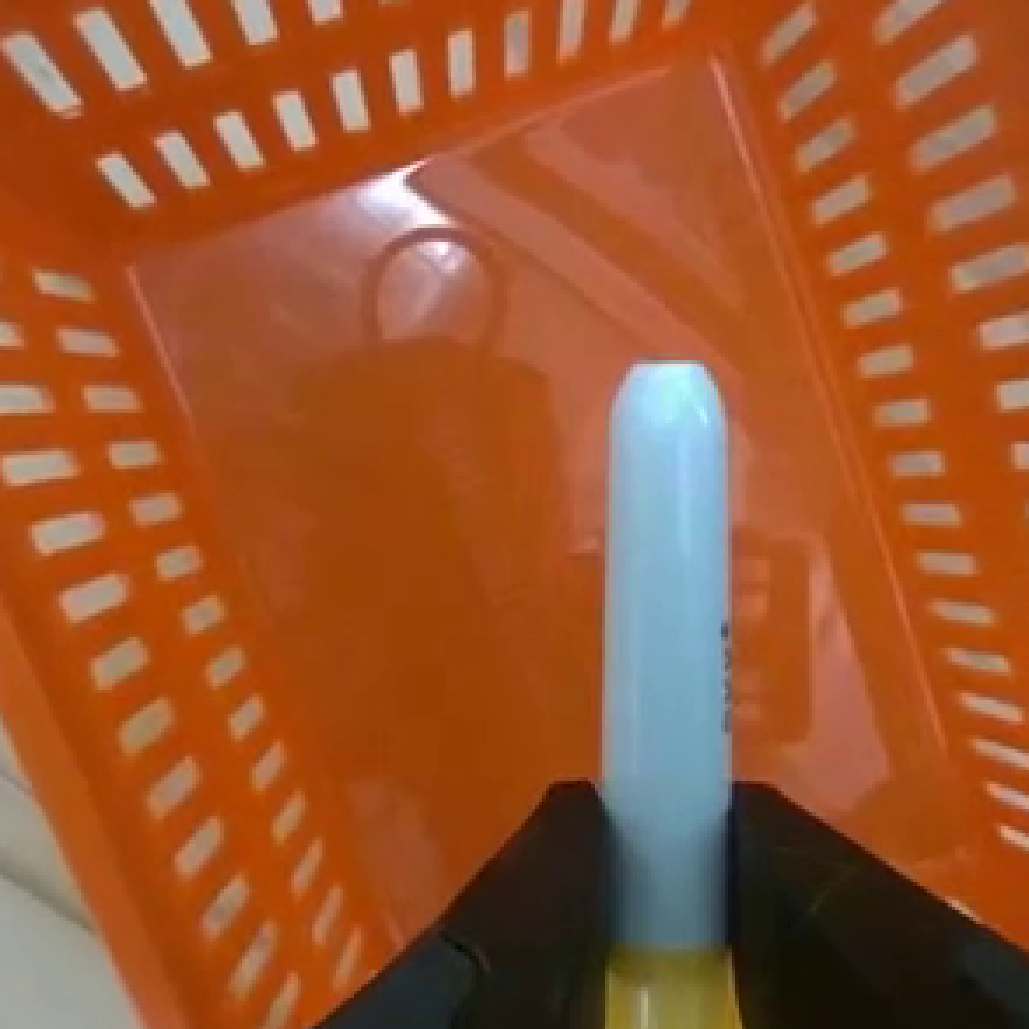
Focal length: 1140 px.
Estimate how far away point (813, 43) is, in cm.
13.4
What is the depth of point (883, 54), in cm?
12.3
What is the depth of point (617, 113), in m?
0.149
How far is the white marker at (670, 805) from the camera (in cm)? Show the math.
True span: about 1.1 cm
Opposite edges: (603, 805), (729, 805)
Span in pixels = 729 - 603 = 126 px
Depth = focal length * true span / span in pixels = 1140 * 1.1 / 126 = 10.0 cm
